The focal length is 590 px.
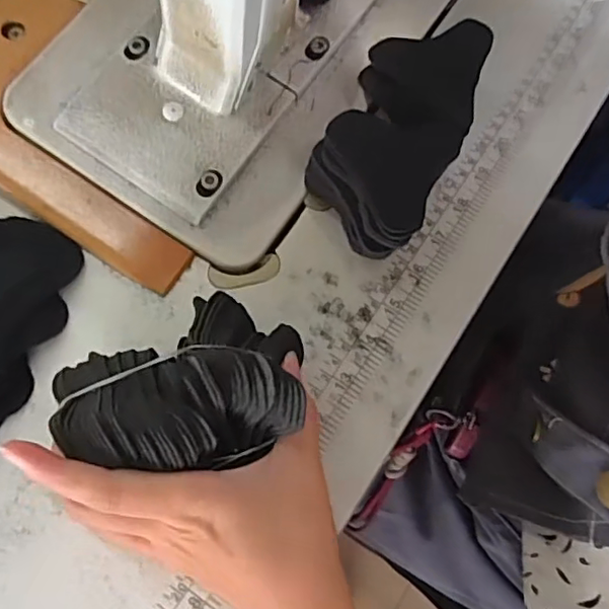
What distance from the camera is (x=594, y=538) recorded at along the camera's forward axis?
255 mm

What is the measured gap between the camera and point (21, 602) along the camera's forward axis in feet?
0.946

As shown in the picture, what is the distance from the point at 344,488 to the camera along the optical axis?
0.302 m

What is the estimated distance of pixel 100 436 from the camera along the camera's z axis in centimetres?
23.7

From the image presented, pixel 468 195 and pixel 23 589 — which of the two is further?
pixel 468 195

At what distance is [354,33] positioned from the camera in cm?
38.3

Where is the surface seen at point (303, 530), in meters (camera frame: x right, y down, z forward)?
(0.000, 0.098, 0.255)

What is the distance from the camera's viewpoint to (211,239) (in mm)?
339

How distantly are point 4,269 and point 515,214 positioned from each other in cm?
29.1

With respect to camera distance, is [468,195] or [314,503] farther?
[468,195]

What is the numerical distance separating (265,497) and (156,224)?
17.0cm

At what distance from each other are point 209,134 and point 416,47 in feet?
0.427

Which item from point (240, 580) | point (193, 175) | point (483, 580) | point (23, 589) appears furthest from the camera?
point (483, 580)

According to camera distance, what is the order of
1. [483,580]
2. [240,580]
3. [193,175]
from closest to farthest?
1. [240,580]
2. [193,175]
3. [483,580]

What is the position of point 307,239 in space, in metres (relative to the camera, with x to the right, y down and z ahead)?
(0.002, -0.038, 0.347)

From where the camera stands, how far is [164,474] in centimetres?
24.5

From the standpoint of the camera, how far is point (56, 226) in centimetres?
34.1

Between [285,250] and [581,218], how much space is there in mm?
320

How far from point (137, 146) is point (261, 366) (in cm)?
16.7

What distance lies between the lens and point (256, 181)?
350 millimetres

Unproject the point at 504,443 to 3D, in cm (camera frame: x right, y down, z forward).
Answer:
(11.3, 7.8, 33.3)

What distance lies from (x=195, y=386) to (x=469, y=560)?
11.77 inches

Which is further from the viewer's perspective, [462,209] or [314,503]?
[462,209]
